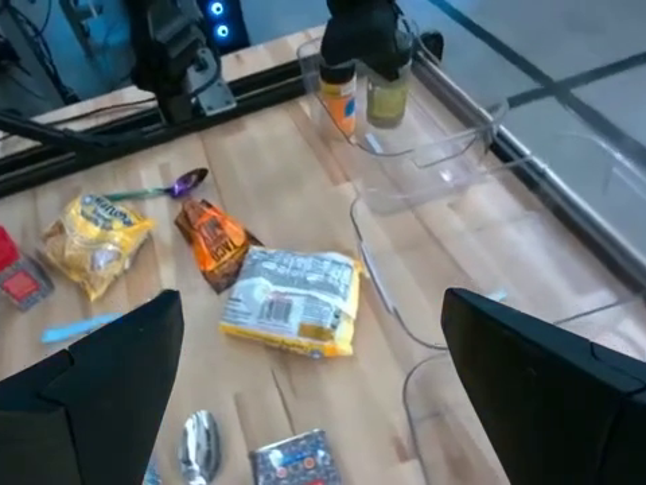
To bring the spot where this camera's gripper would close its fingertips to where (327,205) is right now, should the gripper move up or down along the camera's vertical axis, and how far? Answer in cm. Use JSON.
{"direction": "up", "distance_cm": 6.4}

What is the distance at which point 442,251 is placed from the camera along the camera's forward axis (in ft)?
1.653

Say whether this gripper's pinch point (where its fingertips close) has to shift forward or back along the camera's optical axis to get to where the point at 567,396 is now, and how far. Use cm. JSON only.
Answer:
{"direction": "back", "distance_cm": 3.3}

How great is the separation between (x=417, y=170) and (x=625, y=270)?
0.245 metres

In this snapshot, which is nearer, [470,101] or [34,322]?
[34,322]

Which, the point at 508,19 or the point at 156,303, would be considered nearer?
the point at 156,303

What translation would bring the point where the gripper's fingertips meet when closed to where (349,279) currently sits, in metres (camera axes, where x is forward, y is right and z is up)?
(0.344, 0.026, -0.020)

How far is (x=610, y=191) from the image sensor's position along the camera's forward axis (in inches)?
17.50

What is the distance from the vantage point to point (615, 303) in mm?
454

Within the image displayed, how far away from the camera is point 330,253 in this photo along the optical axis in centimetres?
47.0

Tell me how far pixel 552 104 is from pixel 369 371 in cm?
186.0

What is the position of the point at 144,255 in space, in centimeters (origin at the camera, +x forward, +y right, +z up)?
(52.7, -22.2, -1.6)

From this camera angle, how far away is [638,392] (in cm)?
6.6

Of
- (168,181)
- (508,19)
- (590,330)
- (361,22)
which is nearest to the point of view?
(361,22)

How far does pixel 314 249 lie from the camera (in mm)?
516

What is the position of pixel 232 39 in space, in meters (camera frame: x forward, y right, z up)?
(2.241, -0.476, 1.058)

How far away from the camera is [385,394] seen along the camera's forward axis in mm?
414

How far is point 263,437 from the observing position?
1.299 feet

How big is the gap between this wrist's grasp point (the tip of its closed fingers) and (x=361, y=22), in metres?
0.323

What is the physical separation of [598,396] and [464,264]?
1.429 ft

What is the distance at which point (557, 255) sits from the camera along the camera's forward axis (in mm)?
490

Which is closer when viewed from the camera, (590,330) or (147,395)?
(147,395)

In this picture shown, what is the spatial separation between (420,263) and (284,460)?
25.3cm

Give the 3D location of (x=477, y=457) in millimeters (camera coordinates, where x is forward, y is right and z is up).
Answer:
(379, 128, -180)

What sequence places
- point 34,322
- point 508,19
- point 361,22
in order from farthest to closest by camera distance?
1. point 508,19
2. point 34,322
3. point 361,22

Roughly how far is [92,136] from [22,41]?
110.8 centimetres

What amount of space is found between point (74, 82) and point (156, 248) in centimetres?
212.2
